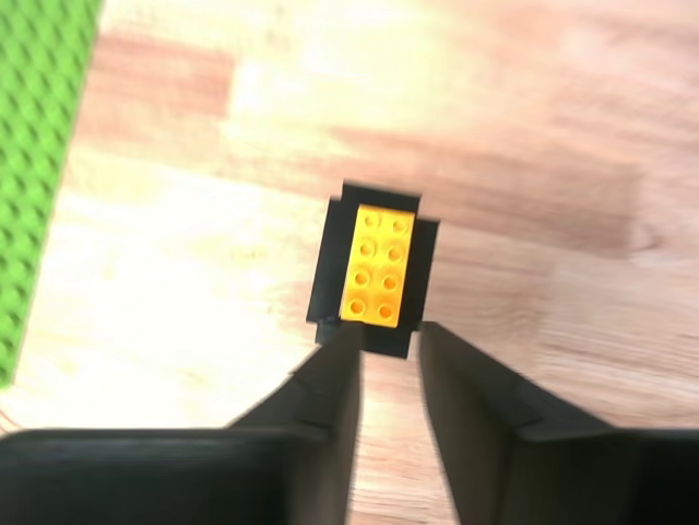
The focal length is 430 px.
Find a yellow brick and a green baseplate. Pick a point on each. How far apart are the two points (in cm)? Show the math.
Yellow brick: pixel (375, 279), depth ≈ 24.8 cm
Green baseplate: pixel (47, 35), depth ≈ 27.1 cm
Offset across the image ≈ 25.8 cm
Depth offset = 27.1 - 24.8 = 2.3 cm
Total distance = sqrt(offset across the image^2 + depth offset^2) = sqrt(25.8^2 + 2.3^2) = 25.9 cm
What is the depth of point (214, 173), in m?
0.272
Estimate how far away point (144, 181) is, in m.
0.271
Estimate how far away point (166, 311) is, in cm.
26.8
